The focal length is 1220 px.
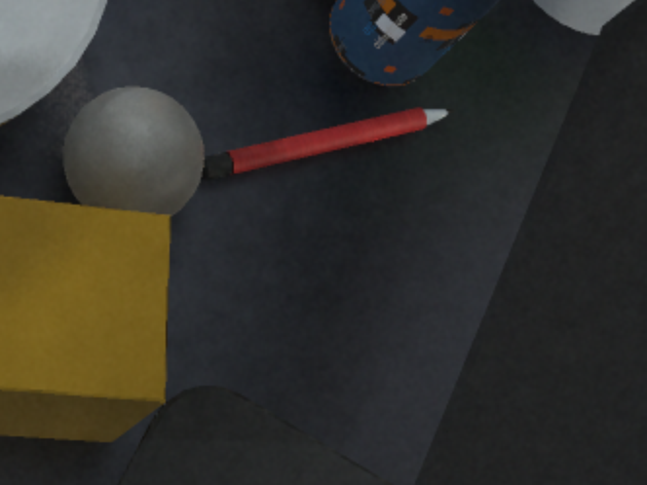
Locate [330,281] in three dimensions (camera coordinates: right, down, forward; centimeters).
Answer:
(0.3, 1.7, 52.2)

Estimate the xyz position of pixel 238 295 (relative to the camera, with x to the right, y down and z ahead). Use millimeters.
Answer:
(-35, 22, 504)

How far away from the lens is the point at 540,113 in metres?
0.591

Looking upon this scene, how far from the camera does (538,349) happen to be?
392 millimetres

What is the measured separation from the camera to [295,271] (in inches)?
20.36

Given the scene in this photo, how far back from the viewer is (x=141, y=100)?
45.7 cm

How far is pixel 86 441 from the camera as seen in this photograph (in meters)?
0.462

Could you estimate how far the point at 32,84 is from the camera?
45.5 centimetres

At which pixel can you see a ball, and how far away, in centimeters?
[133, 152], 44.8 centimeters

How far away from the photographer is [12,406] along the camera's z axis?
398 mm

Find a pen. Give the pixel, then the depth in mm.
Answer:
(318, 141), 530 mm

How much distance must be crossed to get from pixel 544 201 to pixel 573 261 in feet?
0.203

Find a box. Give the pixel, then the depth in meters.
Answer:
(49, 320), 0.386 meters

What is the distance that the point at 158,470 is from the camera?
1.506ft
